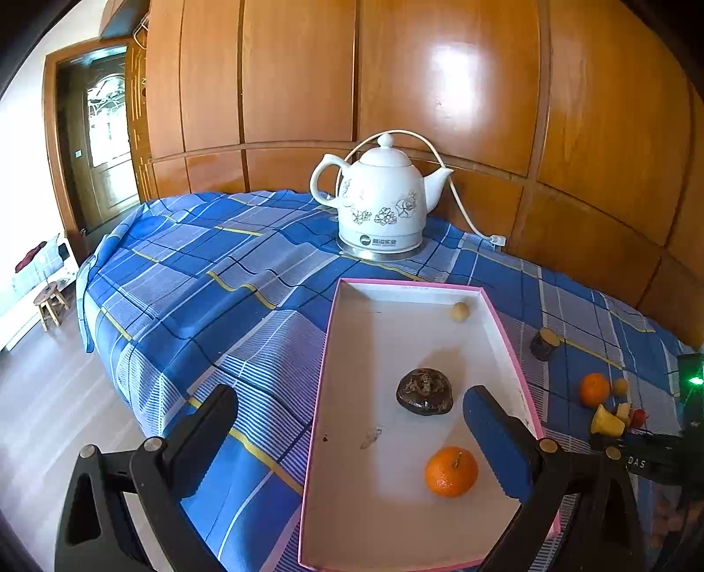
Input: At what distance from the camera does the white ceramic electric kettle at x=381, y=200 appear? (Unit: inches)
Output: around 14.5 inches
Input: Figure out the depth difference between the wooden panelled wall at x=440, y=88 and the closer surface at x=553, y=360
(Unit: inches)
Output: around 4.0 inches
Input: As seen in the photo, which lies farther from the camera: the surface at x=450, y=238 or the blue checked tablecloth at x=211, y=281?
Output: the surface at x=450, y=238
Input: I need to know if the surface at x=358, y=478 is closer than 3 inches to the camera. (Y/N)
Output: N
